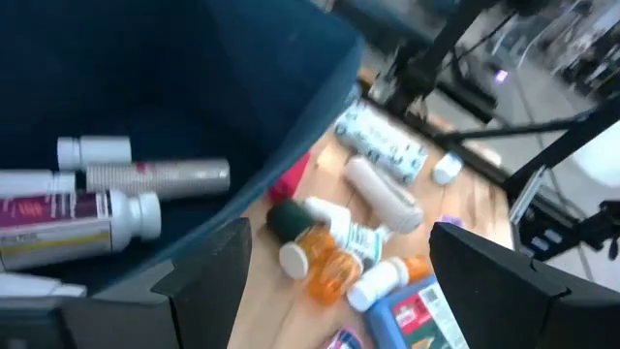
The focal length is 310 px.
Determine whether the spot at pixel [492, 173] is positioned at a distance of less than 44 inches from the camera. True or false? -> True
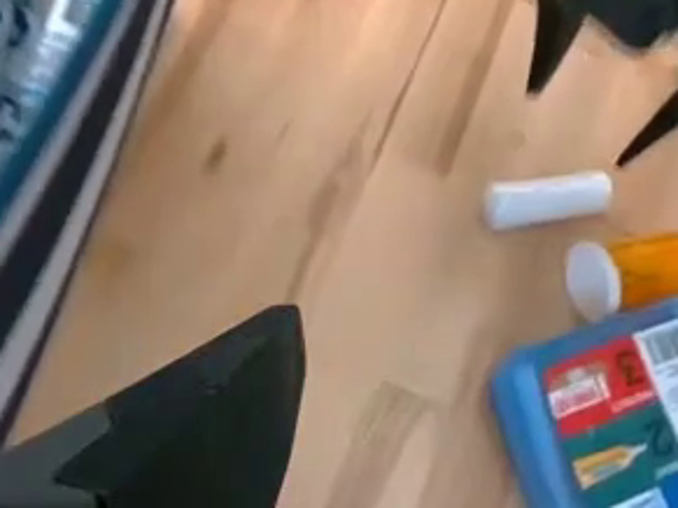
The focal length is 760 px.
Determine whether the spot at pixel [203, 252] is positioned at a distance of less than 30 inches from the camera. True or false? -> True
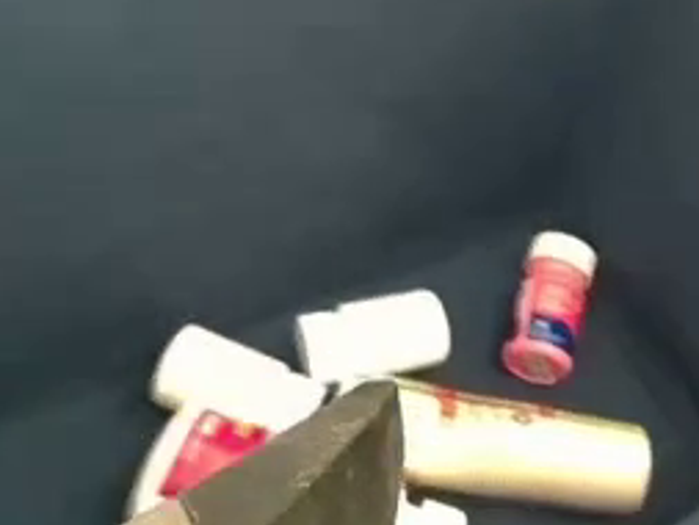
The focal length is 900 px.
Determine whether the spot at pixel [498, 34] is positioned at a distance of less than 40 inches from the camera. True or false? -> True
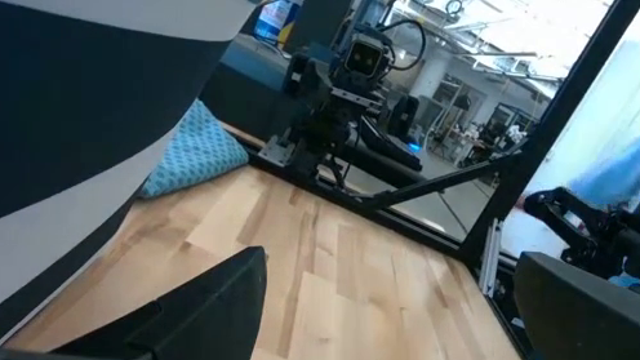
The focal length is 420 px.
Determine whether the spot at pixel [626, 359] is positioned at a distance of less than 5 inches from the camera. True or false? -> True
